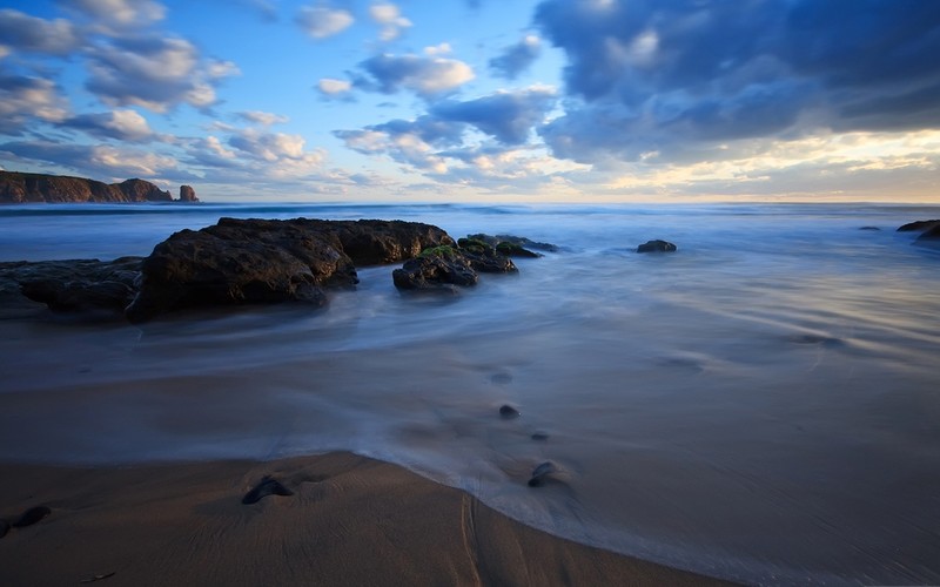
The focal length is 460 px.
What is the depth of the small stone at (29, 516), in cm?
179.1
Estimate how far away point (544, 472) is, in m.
2.178
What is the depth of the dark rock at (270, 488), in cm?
199.3
